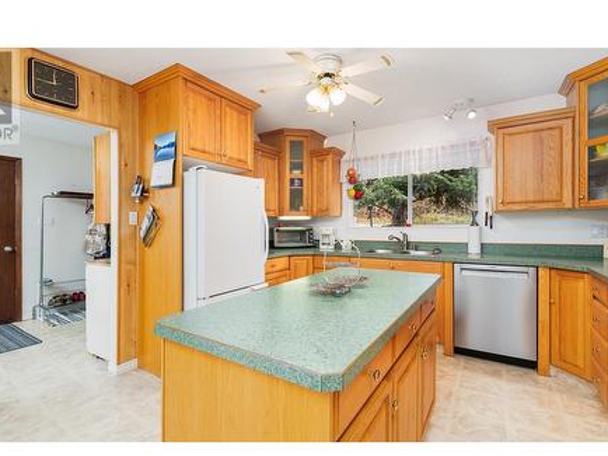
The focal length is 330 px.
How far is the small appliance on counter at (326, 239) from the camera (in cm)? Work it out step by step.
Edge pixels: (326, 227), (326, 251)
Actual size ~ 30.4 cm
Apparent size = 251 - 227 = 24 px
Depth = focal length * actual size / apparent size = 330 * 30.4 / 24 = 418.0 cm
